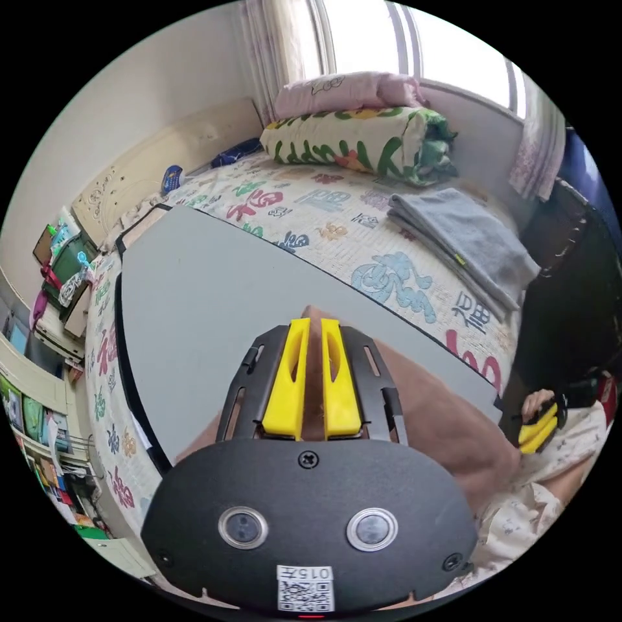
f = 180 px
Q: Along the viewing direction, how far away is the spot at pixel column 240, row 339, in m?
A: around 0.371 metres
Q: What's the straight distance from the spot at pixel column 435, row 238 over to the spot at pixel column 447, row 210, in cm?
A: around 18.5 centimetres
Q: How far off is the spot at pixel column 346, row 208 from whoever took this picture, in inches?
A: around 23.4 inches
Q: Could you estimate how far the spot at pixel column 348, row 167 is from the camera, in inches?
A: around 32.3 inches
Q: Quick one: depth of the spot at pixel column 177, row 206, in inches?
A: around 37.1 inches
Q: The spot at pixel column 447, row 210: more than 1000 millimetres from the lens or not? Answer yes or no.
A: no
